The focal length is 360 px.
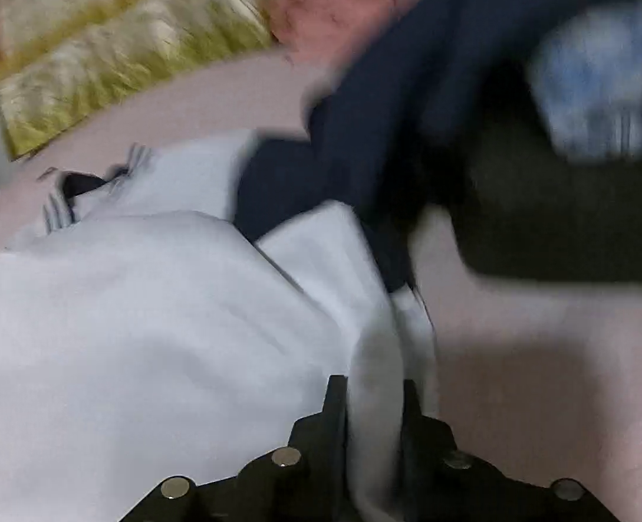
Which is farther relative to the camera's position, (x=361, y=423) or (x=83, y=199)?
(x=83, y=199)

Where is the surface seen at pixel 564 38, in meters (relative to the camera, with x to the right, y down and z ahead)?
(0.082, -0.084, 0.089)

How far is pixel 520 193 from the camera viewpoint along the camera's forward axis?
0.354ft

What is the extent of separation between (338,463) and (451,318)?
79 mm

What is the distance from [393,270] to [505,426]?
0.246 feet

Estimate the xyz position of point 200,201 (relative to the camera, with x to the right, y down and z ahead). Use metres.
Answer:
(-0.092, -0.046, 0.262)

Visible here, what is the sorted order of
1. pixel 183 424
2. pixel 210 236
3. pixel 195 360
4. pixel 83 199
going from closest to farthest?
pixel 183 424, pixel 195 360, pixel 210 236, pixel 83 199

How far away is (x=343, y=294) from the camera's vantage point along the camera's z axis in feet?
0.45

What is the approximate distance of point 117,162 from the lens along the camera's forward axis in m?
0.43

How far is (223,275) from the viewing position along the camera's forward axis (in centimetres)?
16.5

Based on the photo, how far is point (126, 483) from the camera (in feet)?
0.35

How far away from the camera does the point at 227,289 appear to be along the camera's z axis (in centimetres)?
16.1

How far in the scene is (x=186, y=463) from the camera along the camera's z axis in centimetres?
11.2

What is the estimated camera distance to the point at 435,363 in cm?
11.6

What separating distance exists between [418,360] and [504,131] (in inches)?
3.50

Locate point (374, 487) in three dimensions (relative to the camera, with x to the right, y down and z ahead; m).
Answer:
(0.012, 0.058, 0.079)

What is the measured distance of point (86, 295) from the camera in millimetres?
193

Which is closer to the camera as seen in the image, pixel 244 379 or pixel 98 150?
pixel 244 379

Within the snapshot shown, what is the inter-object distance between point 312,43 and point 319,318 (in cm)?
77.2

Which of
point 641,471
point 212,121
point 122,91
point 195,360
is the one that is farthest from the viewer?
point 122,91

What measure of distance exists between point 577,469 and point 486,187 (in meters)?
0.10

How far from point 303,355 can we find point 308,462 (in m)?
0.07

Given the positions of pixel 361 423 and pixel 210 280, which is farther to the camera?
pixel 210 280
